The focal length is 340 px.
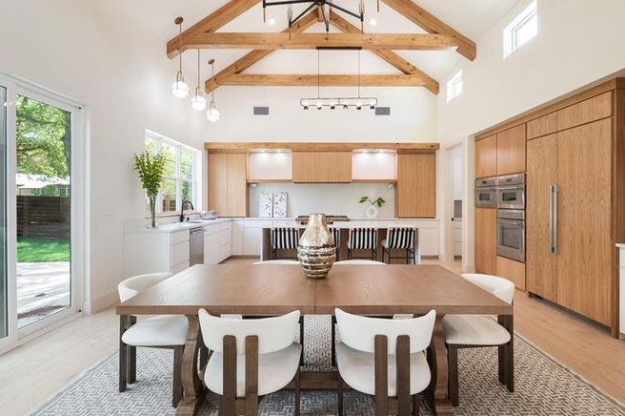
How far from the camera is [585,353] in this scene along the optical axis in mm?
2682

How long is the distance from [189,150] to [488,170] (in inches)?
208

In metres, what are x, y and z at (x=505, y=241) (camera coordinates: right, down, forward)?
(2.67, 0.47, 4.69)

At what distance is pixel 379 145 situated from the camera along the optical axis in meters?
7.10

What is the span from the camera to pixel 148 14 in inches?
182

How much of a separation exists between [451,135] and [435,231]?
1.94 m

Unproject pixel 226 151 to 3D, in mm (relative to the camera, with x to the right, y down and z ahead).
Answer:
(-1820, -1202, 7360)

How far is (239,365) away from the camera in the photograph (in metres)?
1.63

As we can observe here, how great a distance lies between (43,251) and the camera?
327 centimetres

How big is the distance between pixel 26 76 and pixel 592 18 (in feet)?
16.0

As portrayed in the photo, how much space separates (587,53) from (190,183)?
6205 millimetres

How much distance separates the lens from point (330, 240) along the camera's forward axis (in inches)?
89.2

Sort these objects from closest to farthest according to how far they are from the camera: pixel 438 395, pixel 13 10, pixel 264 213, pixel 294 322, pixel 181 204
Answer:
1. pixel 294 322
2. pixel 438 395
3. pixel 13 10
4. pixel 181 204
5. pixel 264 213

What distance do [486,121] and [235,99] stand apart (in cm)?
493

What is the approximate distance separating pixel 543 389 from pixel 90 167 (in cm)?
443

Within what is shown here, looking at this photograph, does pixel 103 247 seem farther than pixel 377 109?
No

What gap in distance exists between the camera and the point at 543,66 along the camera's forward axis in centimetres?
367

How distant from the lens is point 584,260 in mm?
3316

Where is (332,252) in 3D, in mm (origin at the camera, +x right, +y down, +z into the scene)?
(130, 288, 2236)

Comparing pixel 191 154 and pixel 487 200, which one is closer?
pixel 487 200

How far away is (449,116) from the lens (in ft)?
21.3

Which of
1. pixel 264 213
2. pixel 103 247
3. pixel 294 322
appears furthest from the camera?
pixel 264 213

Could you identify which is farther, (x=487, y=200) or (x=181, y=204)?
(x=181, y=204)
